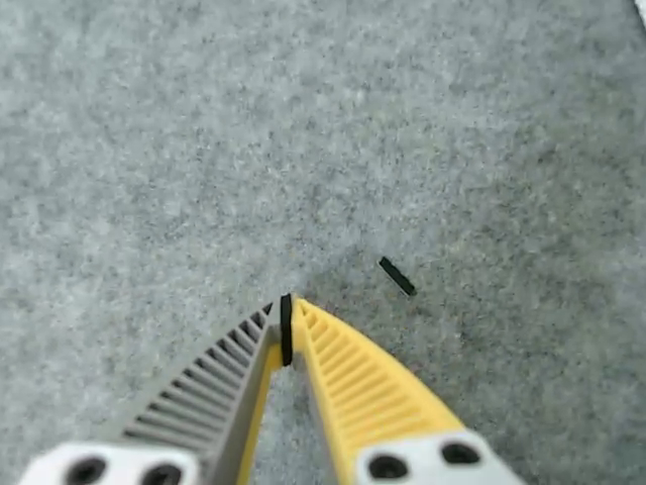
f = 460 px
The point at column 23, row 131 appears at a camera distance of 14.3 centimeters.
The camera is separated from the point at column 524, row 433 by 12.6 centimeters.
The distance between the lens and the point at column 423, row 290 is 13.1 centimeters.
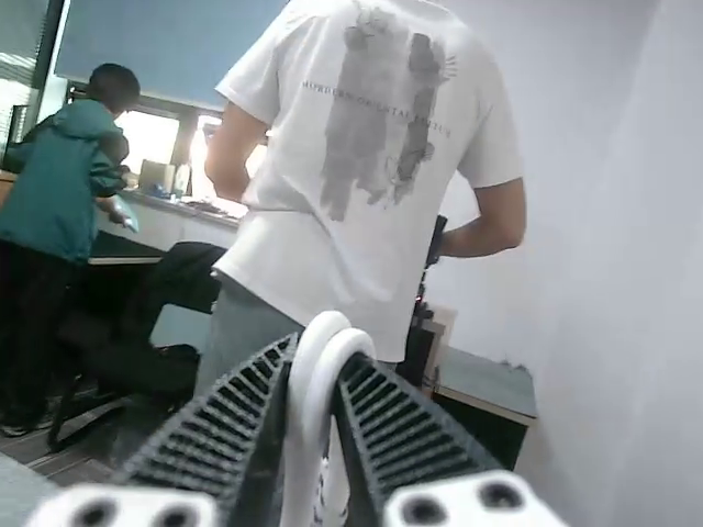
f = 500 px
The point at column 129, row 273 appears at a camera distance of 191.8 centimeters.
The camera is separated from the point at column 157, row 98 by 233.5 centimeters.
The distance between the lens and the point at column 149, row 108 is 234.6 centimeters.
